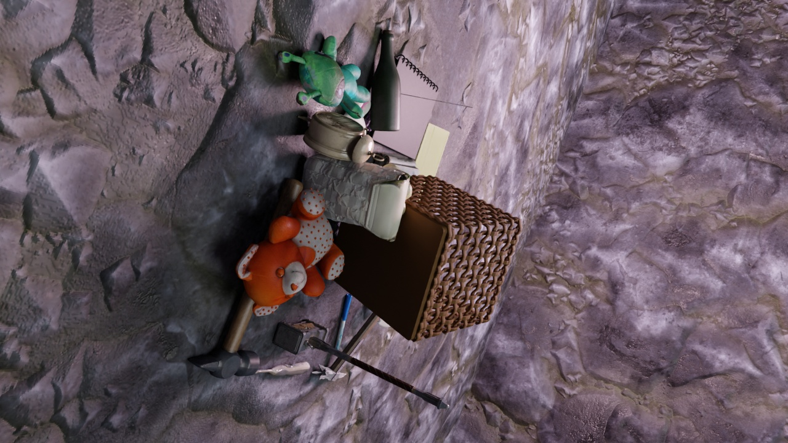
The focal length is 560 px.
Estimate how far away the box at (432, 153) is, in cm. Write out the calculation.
Edges: (437, 126), (421, 175)
Physical size across the view ≈ 12.2 cm
Apparent size = √((437 − 421)² + (175 − 126)²) = 52 px
Depth = focal length × physical size ÷ apparent size = 560 × 12.2 ÷ 52 = 131.4 cm
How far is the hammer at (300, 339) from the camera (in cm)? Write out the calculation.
Edges: (273, 339), (448, 405)
Physical size across the view ≈ 32.5 cm
Apparent size = √((448 − 273)² + (405 − 339)²) = 187 px
Depth = focal length × physical size ÷ apparent size = 560 × 32.5 ÷ 187 = 97.3 cm
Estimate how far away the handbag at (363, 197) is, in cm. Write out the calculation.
Edges: (303, 170), (405, 208)
Physical size across the view ≈ 17.6 cm
Apparent size = √((405 − 303)² + (208 − 170)²) = 109 px
Depth = focal length × physical size ÷ apparent size = 560 × 17.6 ÷ 109 = 90.4 cm
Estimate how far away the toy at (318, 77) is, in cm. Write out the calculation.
Edges: (327, 36), (361, 118)
Physical size across the view ≈ 13.2 cm
Apparent size = √((361 − 327)² + (118 − 36)²) = 89 px
Depth = focal length × physical size ÷ apparent size = 560 × 13.2 ÷ 89 = 83.1 cm
